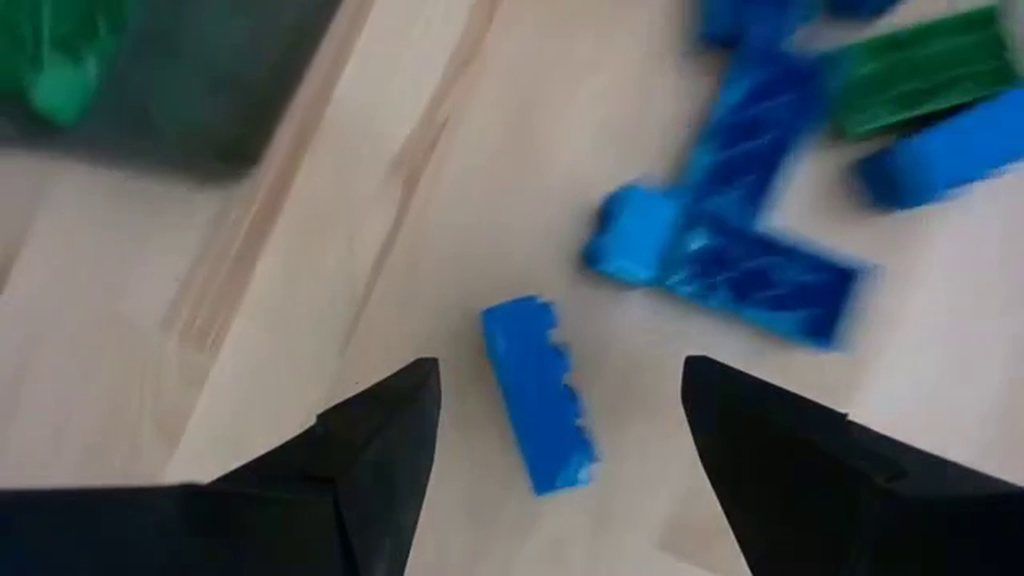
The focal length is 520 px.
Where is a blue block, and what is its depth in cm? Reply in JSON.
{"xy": [528, 359], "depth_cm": 18.0}
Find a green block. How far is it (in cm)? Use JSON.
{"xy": [933, 66], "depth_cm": 18.3}
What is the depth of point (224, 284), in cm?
20.7
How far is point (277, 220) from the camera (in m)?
0.208
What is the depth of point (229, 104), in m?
0.201
